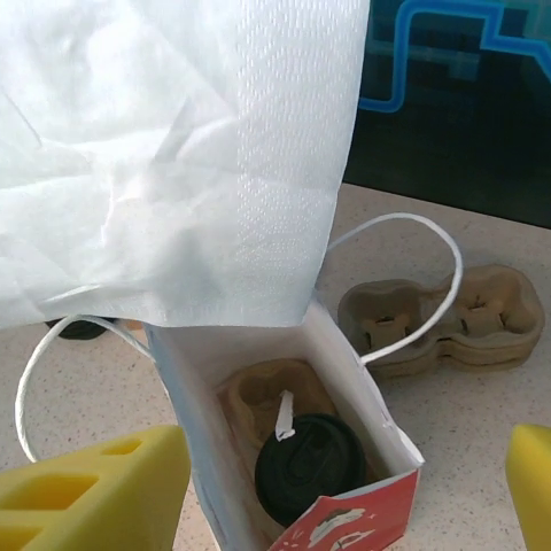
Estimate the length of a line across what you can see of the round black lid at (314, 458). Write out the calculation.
Actual size ≈ 8.8 cm
Endpoints: (256, 491), (356, 436)
Apparent size = √((356 - 256)² + (491 - 436)²) = 114 px
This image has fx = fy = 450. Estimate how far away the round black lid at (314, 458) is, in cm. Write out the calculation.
Depth = focal length × actual size / apparent size = 450 × 8.8 / 114 = 34.7 cm
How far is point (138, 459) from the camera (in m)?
0.07
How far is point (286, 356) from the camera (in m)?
0.51
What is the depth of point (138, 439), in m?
0.08
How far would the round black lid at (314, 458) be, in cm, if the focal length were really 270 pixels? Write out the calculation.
Depth = focal length × actual size / apparent size = 270 × 8.8 / 114 = 20.8 cm
